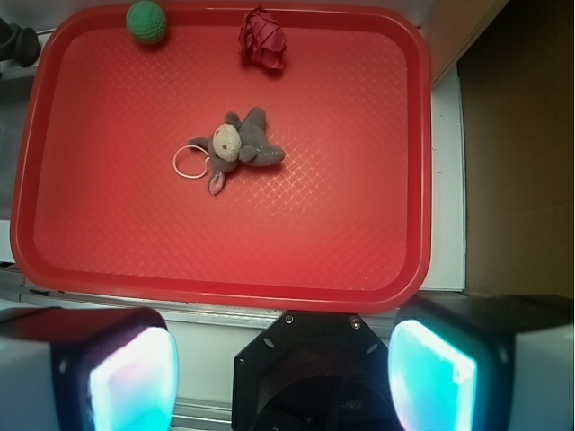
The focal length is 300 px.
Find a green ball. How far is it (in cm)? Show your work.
Position in the image: (146, 21)
Endpoints: (126, 22), (166, 22)
Apparent size = 166 - 126 = 40 px
True size ≈ 4.1 cm
Distance from the camera = focal length · true size / apparent size = 300 · 4.1 / 40 = 30.8 cm
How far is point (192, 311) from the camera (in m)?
0.30
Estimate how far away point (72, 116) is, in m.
0.32
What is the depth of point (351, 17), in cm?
30.7
